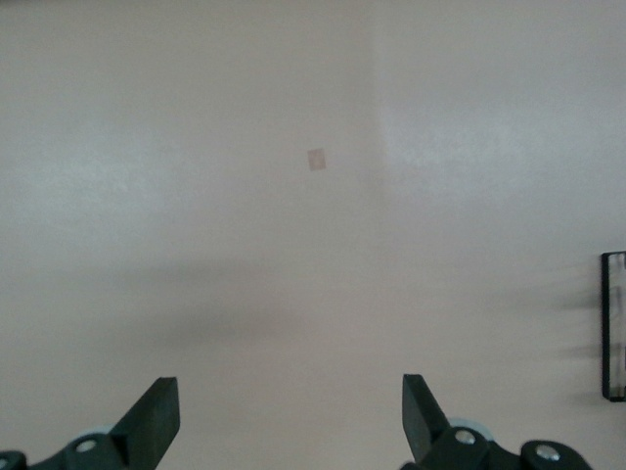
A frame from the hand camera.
I want to know how far point <562, 321> is from the camera.
=> It's about 56.9 centimeters away.
What's the camera's distance to point <66, 352>?
=> I'd estimate 60.3 centimeters.
Taking depth into account, what's the distance between point <448, 113> and point <214, 150>?
=> About 34.6 centimeters apart.
Could you work out the distance between point <502, 363> and point <325, 72>?
=> They're about 51.1 centimeters apart.
